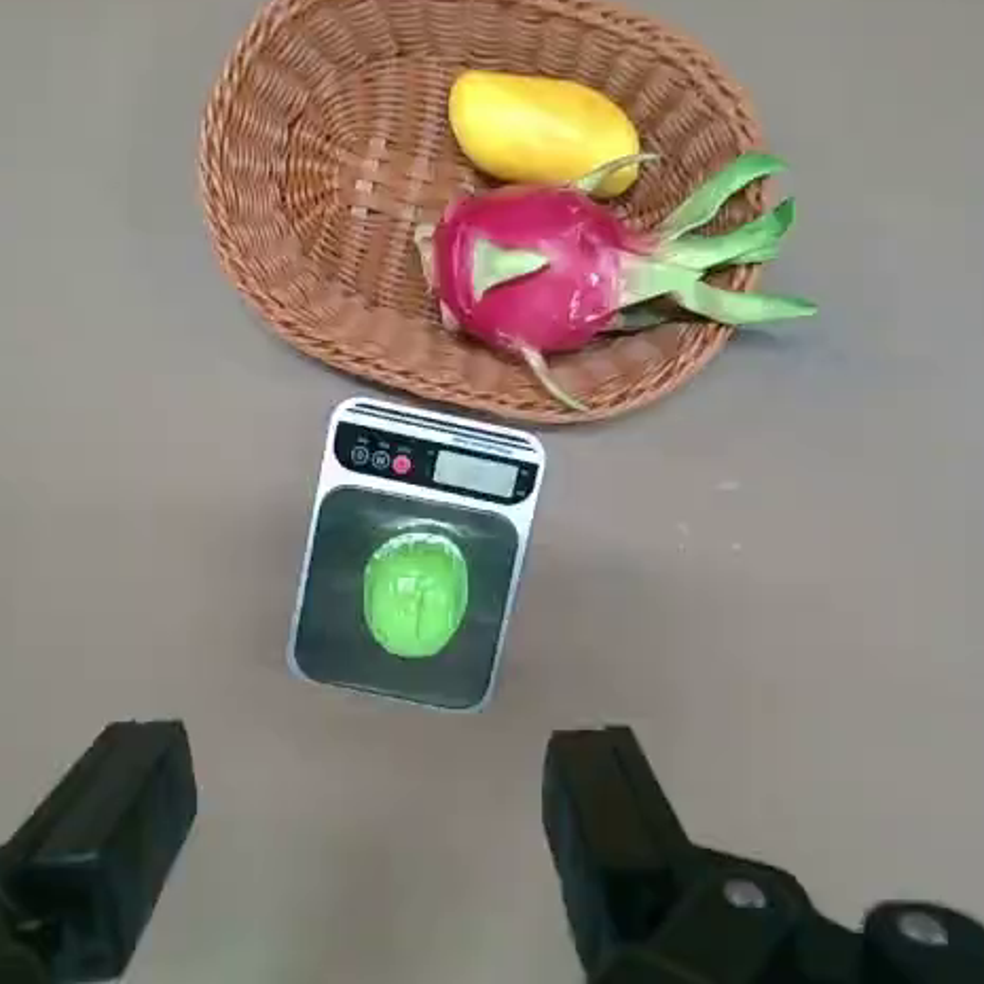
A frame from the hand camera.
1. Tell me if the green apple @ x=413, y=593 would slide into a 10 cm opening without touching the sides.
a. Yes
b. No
a
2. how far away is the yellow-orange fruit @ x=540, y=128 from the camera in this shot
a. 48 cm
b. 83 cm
a
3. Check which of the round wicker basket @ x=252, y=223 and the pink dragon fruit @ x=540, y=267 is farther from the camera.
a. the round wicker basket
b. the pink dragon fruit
a
